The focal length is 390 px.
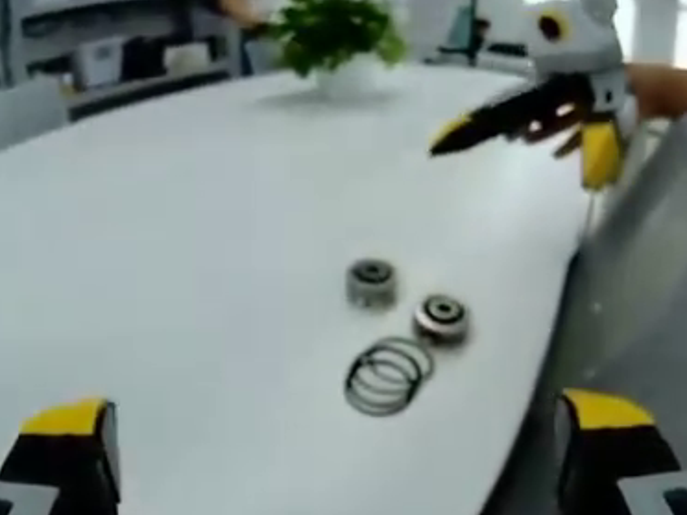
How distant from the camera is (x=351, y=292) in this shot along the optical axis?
11.84 inches

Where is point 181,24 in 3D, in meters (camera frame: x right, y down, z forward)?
(-1.198, -1.709, 2.351)

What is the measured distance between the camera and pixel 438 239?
1.263ft

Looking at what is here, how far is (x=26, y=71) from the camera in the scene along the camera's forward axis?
1630 mm

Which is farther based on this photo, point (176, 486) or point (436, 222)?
point (436, 222)

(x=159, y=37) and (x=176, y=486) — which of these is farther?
(x=159, y=37)

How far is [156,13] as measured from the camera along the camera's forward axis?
215.3cm

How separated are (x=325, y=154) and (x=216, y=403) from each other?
0.45 m

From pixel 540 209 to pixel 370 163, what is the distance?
9.91 inches

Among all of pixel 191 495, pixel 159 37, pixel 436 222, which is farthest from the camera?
pixel 159 37

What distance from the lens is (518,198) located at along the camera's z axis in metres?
0.47

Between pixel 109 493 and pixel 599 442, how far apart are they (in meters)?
0.12

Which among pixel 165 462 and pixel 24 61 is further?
pixel 24 61

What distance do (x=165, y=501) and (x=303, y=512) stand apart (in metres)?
0.07

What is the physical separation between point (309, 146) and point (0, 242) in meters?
0.50

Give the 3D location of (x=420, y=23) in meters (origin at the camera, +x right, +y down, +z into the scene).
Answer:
(1.042, -3.032, 4.387)

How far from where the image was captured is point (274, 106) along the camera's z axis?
2.919ft

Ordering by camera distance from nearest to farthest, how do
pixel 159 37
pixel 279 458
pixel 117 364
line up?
pixel 279 458
pixel 117 364
pixel 159 37

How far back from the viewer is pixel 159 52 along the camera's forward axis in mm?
2042

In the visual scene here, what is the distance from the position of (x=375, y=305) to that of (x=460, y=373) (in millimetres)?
88

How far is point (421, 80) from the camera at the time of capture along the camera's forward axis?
1.28 metres

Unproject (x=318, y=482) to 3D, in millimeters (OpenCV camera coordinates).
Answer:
(-12, 120, 184)

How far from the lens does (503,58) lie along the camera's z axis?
2.94m
